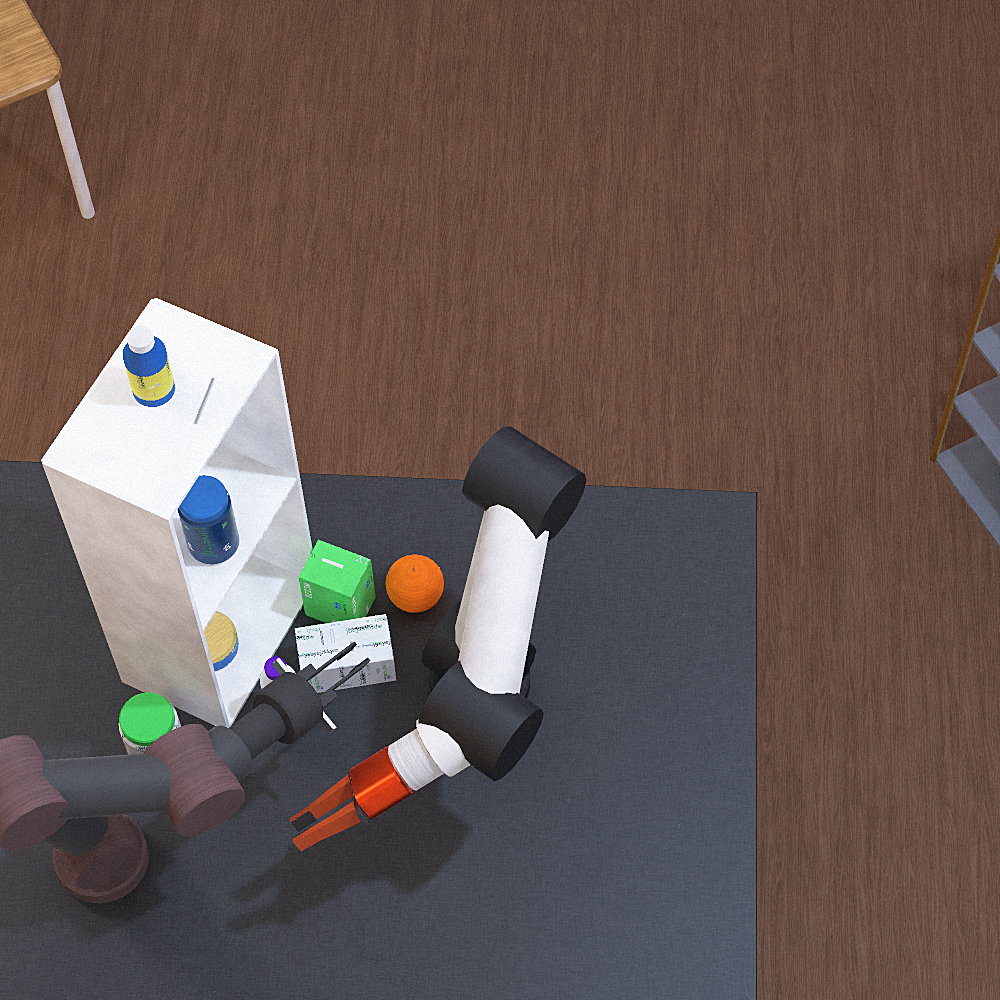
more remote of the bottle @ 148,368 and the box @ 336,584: the box
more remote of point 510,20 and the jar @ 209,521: point 510,20
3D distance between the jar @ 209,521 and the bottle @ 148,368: 0.28 m
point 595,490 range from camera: 3.41 m
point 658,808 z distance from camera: 3.17 m
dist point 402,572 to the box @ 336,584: 0.11 m
